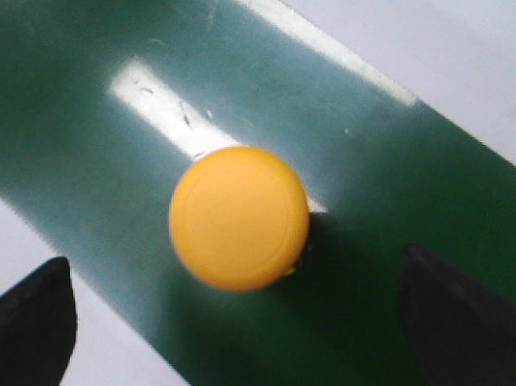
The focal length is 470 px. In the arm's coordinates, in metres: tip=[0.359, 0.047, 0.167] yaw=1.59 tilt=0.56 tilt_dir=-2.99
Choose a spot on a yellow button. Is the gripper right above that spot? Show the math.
Yellow button: pixel (239, 216)
Where the gripper would land: (245, 287)
Offset right in the image ≈ -0.001 m
Offset up in the image ≈ 0.018 m
Image right, in the arm's axes = (cos(yaw), sin(yaw)) = (cos(1.59), sin(1.59)) = (-0.019, 1.000)
Image up, in the arm's axes = (-sin(yaw), cos(yaw)) = (-1.000, -0.019)
Move = offset right × image right + offset up × image up = -0.001 × (-0.019, 1.000) + 0.018 × (-1.000, -0.019) = (-0.018, -0.001) m
Target = tip + move = (0.359, 0.047) + (-0.018, -0.001) = (0.341, 0.046) m
Distance to move = √((-0.018)² + (-0.001)²) = 0.018 m
Lined up (within 0.02 m)? 0.018 < 0.02, so yes
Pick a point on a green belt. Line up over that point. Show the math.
Green belt: pixel (43, 84)
Where the gripper would land: (245, 287)
Offset right in the image ≈ -0.097 m
Offset up in the image ≈ 0.089 m
Image right, in the arm's axes = (cos(yaw), sin(yaw)) = (cos(1.59), sin(1.59)) = (-0.019, 1.000)
Image up, in the arm's axes = (-sin(yaw), cos(yaw)) = (-1.000, -0.019)
Move = offset right × image right + offset up × image up = -0.097 × (-0.019, 1.000) + 0.089 × (-1.000, -0.019) = (-0.087, -0.099) m
Target = tip + move = (0.359, 0.047) + (-0.087, -0.099) = (0.272, -0.052) m
Distance to move = √((-0.087)² + (-0.099)²) = 0.132 m
Lined up already (within 0.02 m)? 0.132 ≥ 0.02, so no
